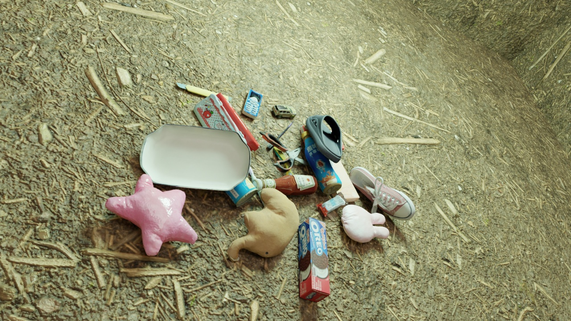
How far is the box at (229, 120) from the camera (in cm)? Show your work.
Edge pixels: (210, 94), (255, 150)
Physical size across the view: about 20.8 cm
Size in the image = sqrt((255 - 210)^2 + (150 - 94)^2) = 72 px
Focal length: about 410 px
Depth = focal length * physical size / size in the image = 410 * 20.8 / 72 = 118.4 cm
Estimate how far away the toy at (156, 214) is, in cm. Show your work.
Edge pixels: (138, 178), (194, 242)
Physical size across the view: about 18.7 cm
Size in the image = sqrt((194 - 138)^2 + (242 - 178)^2) = 85 px
Depth = focal length * physical size / size in the image = 410 * 18.7 / 85 = 90.2 cm
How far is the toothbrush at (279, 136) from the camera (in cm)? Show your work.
Edge pixels: (293, 123), (266, 150)
Physical size across the view: about 12.2 cm
Size in the image = sqrt((293 - 266)^2 + (150 - 123)^2) = 38 px
Depth = focal length * physical size / size in the image = 410 * 12.2 / 38 = 131.6 cm
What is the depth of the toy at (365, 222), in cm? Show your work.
Edge pixels: (341, 218), (389, 234)
Physical size across the view: about 15.0 cm
Size in the image = sqrt((389 - 341)^2 + (234 - 218)^2) = 51 px
Depth = focal length * physical size / size in the image = 410 * 15.0 / 51 = 120.6 cm
